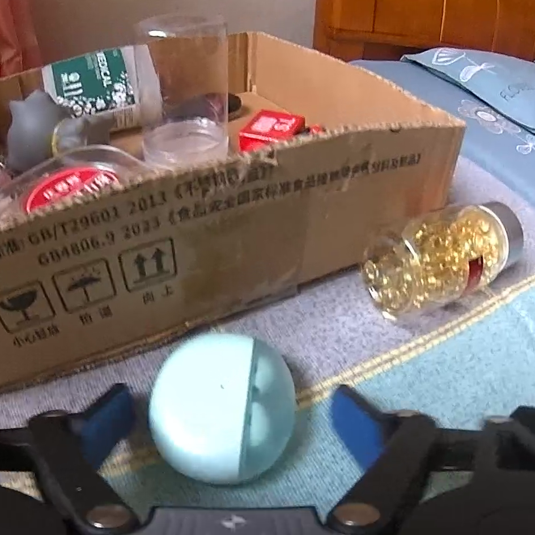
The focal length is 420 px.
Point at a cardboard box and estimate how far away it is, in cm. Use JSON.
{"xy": [180, 250], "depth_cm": 15.0}
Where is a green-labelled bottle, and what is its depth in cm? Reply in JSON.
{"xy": [102, 83], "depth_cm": 26.7}
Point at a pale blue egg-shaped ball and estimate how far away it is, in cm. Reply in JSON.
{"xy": [223, 410], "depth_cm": 12.8}
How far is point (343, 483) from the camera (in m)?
0.138
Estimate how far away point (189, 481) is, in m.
0.138
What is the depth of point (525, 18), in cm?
94.0
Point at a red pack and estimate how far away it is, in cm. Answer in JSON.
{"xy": [271, 126], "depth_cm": 22.8}
